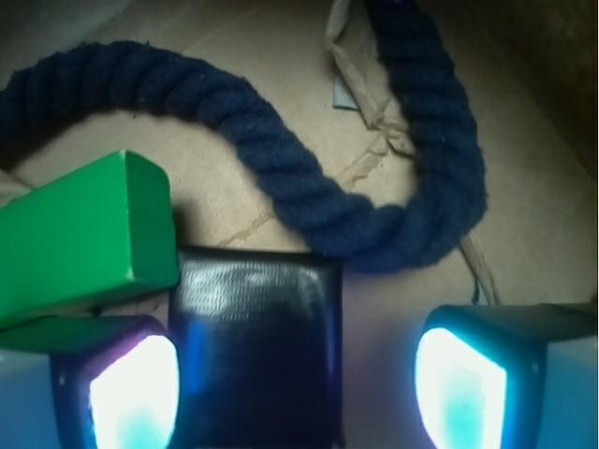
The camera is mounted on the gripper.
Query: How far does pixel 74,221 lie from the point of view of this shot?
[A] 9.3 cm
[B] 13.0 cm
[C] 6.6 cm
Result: [C]
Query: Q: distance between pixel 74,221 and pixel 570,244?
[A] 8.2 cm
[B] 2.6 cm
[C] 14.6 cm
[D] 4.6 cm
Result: [C]
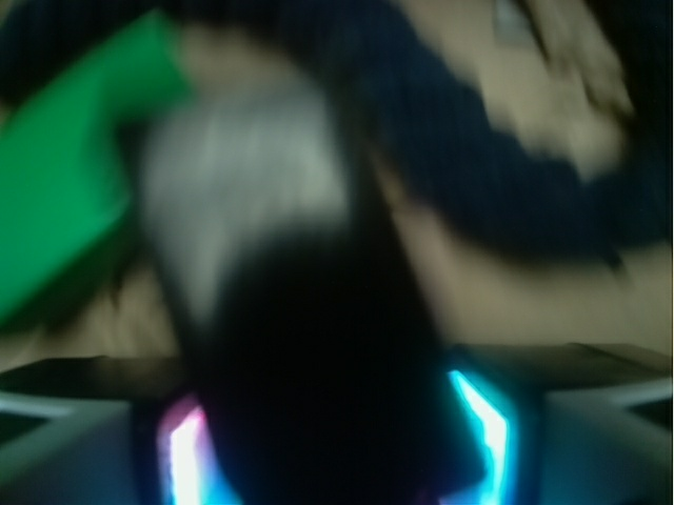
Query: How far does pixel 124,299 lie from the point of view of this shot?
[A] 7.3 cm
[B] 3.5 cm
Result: [A]
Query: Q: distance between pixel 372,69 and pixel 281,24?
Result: 2.2 cm
